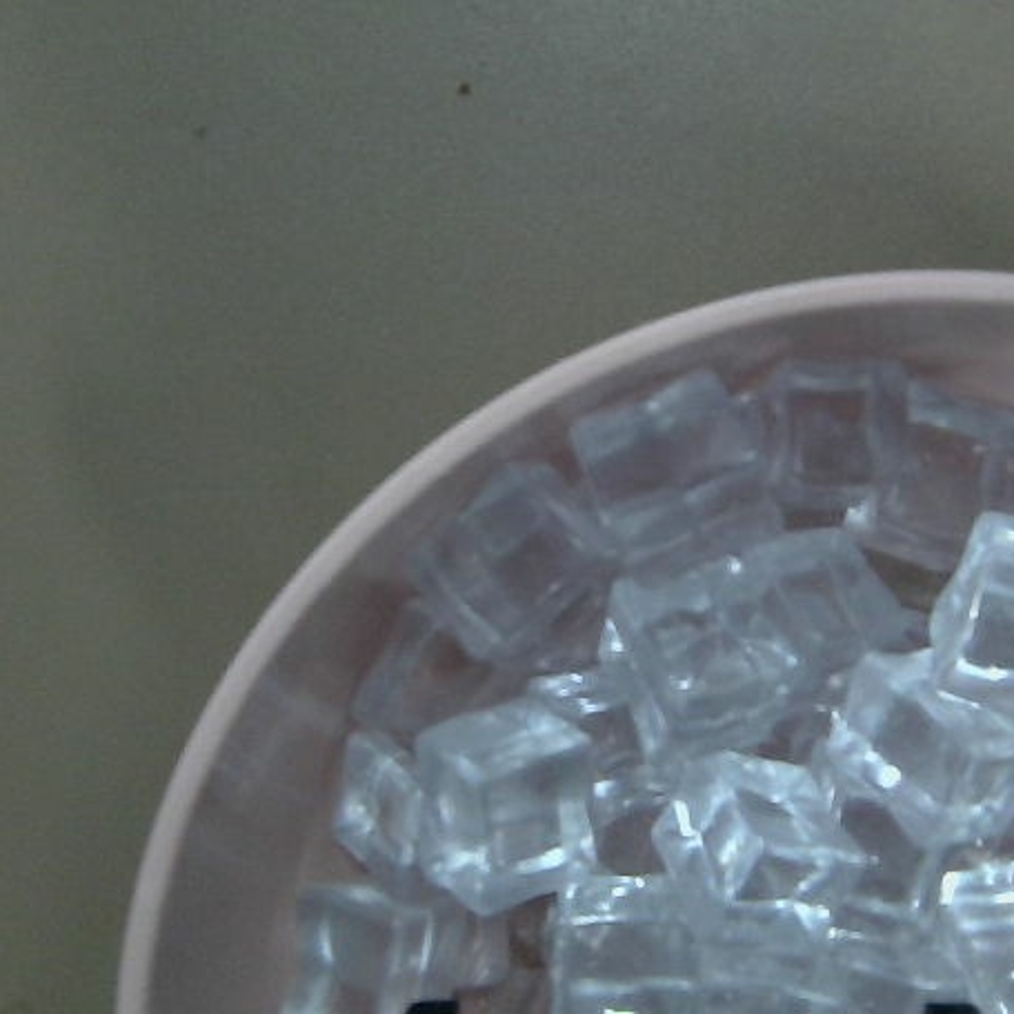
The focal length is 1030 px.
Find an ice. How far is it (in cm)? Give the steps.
Position in the image: (505, 770)
Opposite edges: (499, 704), (515, 904)
Size in pixels = √((515 − 499)² + (904 − 704)²) = 201 px
Real size ≈ 3.2 cm
Depth = focal length × real size ÷ size in pixels = 1030 × 3.2 ÷ 201 = 16.4 cm
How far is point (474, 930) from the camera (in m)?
0.173
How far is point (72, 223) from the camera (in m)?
0.212
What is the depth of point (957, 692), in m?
0.161
